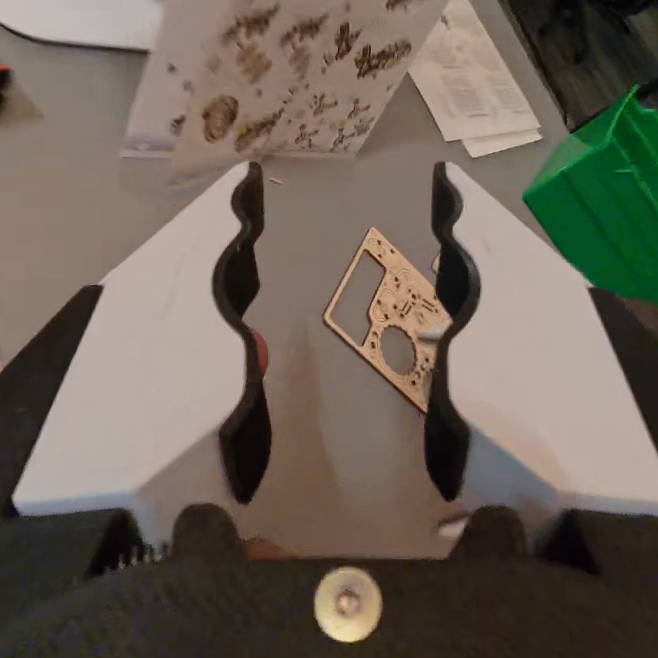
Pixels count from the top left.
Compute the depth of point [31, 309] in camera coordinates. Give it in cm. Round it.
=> 24 centimetres
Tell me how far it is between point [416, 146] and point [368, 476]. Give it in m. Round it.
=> 0.27 metres
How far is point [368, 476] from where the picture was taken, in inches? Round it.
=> 13 inches
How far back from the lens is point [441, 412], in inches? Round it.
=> 3 inches
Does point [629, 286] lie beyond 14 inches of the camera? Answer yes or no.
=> yes
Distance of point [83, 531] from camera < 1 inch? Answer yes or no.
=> no
